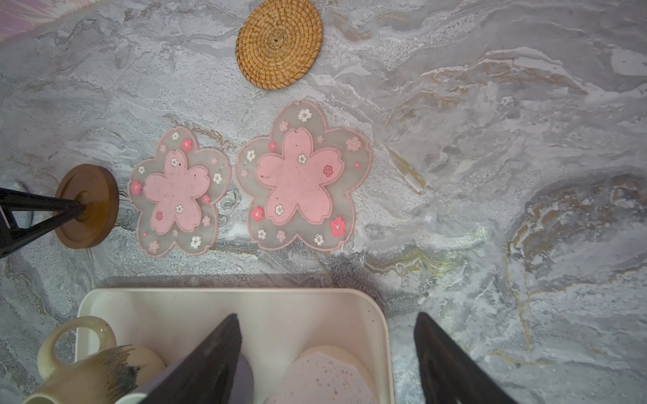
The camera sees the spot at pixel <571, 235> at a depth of 18.1 cm.
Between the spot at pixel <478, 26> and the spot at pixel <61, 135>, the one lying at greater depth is the spot at pixel <61, 135>.
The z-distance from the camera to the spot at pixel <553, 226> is 18.5 cm.
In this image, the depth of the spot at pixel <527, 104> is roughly 19.7 cm.
